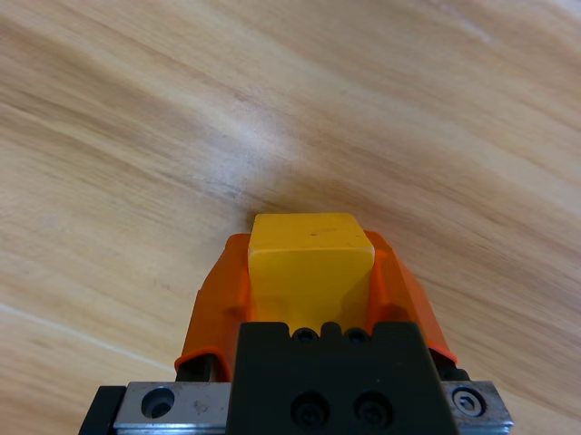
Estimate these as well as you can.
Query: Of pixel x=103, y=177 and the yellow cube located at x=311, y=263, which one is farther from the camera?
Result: pixel x=103, y=177
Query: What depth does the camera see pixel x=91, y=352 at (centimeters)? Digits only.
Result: 18.0
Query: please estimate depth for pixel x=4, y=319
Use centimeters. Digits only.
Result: 17.4
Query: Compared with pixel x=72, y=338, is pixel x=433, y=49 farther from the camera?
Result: No
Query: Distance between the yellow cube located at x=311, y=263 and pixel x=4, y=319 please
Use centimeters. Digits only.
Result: 16.4
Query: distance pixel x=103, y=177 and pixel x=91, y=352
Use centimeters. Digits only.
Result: 9.4
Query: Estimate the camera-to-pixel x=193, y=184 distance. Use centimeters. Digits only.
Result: 15.0
